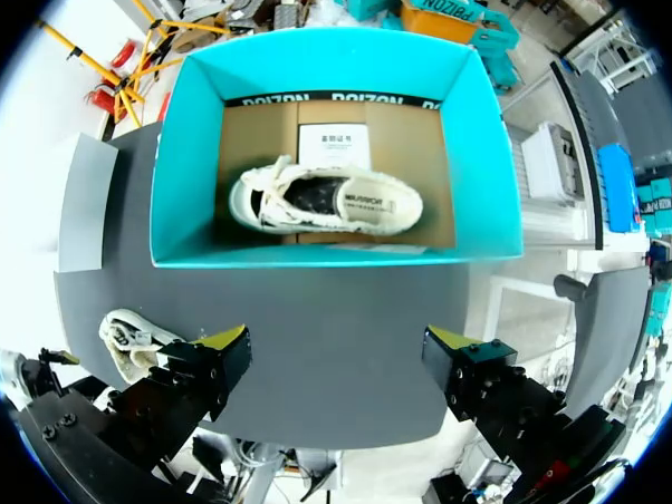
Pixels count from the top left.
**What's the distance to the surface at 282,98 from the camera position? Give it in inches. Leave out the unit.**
12.8

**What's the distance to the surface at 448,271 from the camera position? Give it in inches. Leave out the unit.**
13.8

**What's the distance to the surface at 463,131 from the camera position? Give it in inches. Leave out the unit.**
11.1

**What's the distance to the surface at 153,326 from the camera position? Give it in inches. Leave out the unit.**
13.7

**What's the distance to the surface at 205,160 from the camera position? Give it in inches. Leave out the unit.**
11.9

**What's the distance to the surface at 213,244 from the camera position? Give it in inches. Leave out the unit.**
13.3

